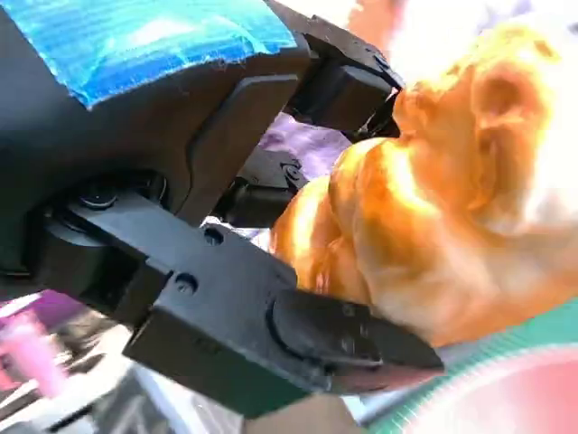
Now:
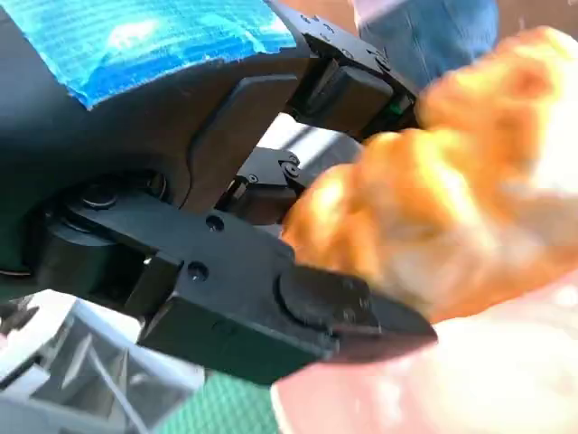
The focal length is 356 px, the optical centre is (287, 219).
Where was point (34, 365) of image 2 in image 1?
[86, 415]
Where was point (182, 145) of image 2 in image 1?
on the gripper
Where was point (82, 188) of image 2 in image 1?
on the gripper
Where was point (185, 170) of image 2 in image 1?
on the gripper
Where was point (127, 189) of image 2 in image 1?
on the gripper
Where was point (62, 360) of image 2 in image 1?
[111, 416]
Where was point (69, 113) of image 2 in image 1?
on the gripper
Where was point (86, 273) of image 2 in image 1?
on the gripper
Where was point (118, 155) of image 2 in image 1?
on the gripper
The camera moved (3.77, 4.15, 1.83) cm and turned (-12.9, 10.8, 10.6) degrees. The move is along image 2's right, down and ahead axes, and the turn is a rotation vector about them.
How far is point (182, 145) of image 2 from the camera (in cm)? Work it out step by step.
In image 1: it moves with the camera, so can't triangulate
Depth ≈ 6.7 cm
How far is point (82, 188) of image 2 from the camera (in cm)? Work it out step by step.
In image 1: it moves with the camera, so can't triangulate
Depth ≈ 6.0 cm
